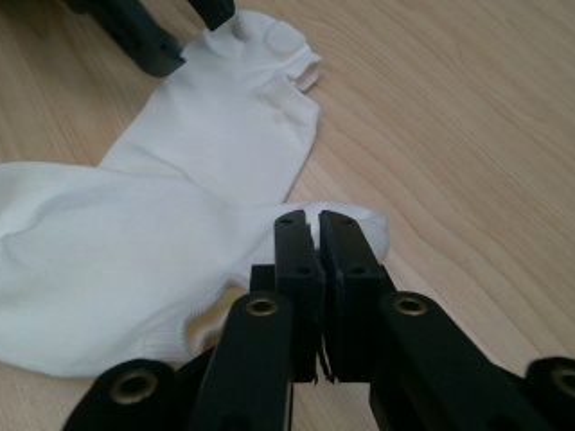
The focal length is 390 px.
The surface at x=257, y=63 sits 217 millimeters from the camera.
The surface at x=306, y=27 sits 248 millimeters from the camera.
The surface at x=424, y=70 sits 243 millimeters from the camera.
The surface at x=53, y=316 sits 115 millimeters from the camera.
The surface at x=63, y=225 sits 132 millimeters from the camera.
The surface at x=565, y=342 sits 166 millimeters from the camera.
